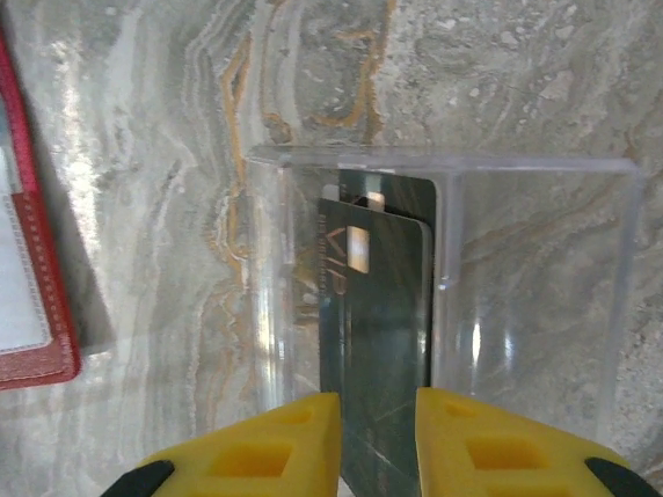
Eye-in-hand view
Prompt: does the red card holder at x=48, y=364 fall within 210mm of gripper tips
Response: Yes.

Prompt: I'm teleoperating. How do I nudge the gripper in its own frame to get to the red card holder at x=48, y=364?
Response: Left by 100mm / down by 21mm / forward by 38mm.

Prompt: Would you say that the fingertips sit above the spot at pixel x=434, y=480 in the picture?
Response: Yes.

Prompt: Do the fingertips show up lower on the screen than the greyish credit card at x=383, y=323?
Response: Yes.

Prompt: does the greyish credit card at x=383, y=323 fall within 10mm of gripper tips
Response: No.

